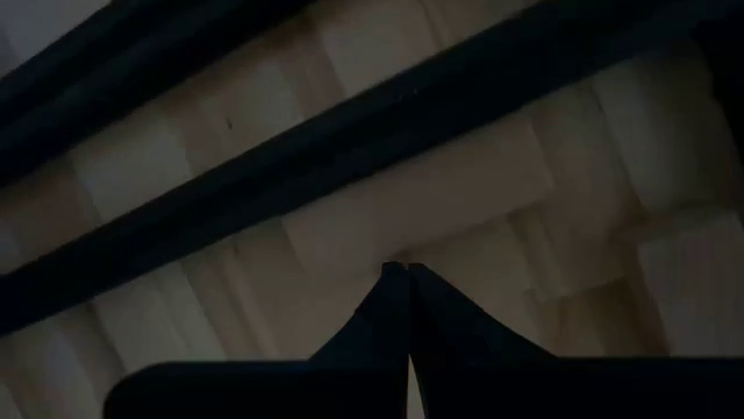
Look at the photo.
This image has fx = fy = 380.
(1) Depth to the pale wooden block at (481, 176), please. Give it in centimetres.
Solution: Looks like 10.1 cm.
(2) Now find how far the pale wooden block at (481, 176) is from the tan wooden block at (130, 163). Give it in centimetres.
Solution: Roughly 12.4 cm in a straight line.
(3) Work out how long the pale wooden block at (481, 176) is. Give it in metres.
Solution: I'd put the pale wooden block at (481, 176) at 0.075 m.
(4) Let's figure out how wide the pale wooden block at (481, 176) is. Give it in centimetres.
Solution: Best guess: 2.3 cm.
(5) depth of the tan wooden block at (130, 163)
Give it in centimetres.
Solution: 13.8 cm.
